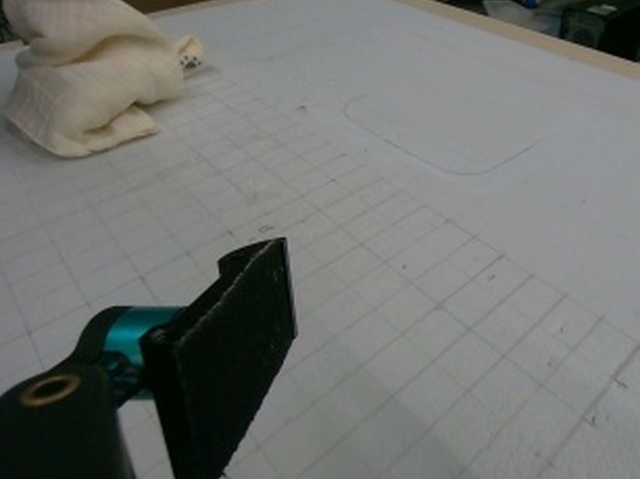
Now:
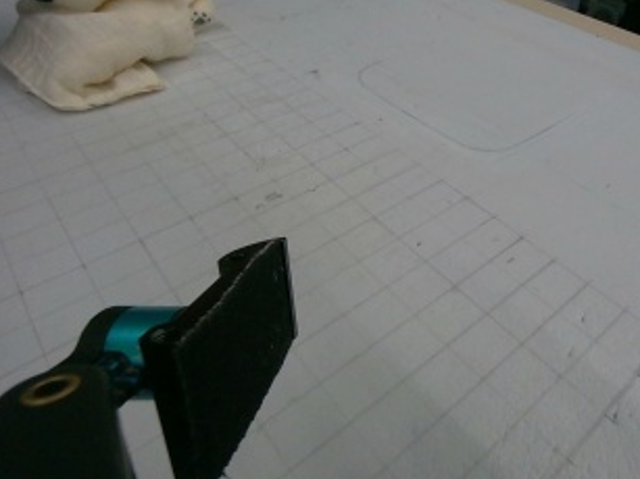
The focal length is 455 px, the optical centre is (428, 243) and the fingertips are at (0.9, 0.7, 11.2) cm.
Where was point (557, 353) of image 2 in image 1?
[537, 362]
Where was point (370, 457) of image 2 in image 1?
[362, 470]
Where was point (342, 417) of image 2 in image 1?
[336, 434]
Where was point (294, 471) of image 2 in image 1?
out of view
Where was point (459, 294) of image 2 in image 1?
[443, 312]
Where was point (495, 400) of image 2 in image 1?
[479, 410]
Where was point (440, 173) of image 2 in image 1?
[423, 199]
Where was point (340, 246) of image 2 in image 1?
[330, 273]
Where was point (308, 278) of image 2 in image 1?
[301, 304]
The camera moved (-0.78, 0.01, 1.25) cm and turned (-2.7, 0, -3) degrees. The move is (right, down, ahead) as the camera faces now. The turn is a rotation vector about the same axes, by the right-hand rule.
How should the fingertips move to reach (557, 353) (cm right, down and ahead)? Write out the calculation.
In image 1: (537, 362)
Lens distortion: small
Without the rotation = (537, 362) rotated by (2.7, 0, 3) degrees = (530, 345)
Disparity in x = 530 − 557 = -27 px
Pixels from centre = 530 − 428 = 102 px
Depth = (focal length × move right − pixels from centre × move ahead) ÷ disparity = (455 × (-0.78) − 102 × 1.25) ÷ (-27) = (-354.9 − 127.5) ÷ (-27) = -482.4 ÷ (-27) = 17.9 cm
Right of the camera = (x − centre x) × depth ÷ focal length = (557 − 428) × 17.9 ÷ 455 = 5.1 cm
Down from the camera = (y − centre y) × depth ÷ focal length = (353 − 243) × 17.9 ÷ 455 = 4.3 cm
From the fingertips = (right, down, depth) − fingertips = (5.1, 4.3, 17.9) − (0.9, 0.7, 11.2) = (4.2, 3.6, 6.7) cm
Between the fingers? no
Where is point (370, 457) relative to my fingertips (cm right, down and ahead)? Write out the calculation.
In image 1: (362, 470)
Lens distortion: small
Without the rotation = (362, 470) rotated by (2.7, 0, 3) degrees = (352, 440)
Disparity in x = 352 − 370 = -18 px
Pixels from centre = 352 − 428 = -76 px
Depth = (focal length × move right − pixels from centre × move ahead) ÷ disparity = (455 × (-0.78) − (-76) × 1.25) ÷ (-18) = (-354.9 − (-95)) ÷ (-18) = -259.9 ÷ (-18) = 14.4 cm
Right of the camera = (x − centre x) × depth ÷ focal length = (370 − 428) × 14.4 ÷ 455 = -1.8 cm
Down from the camera = (y − centre y) × depth ÷ focal length = (457 − 243) × 14.4 ÷ 455 = 6.8 cm
From the fingertips = (right, down, depth) − fingertips = (-1.8, 6.8, 14.4) − (0.9, 0.7, 11.2) = (-2.7, 6.1, 3.2) cm
Between the fingers? no
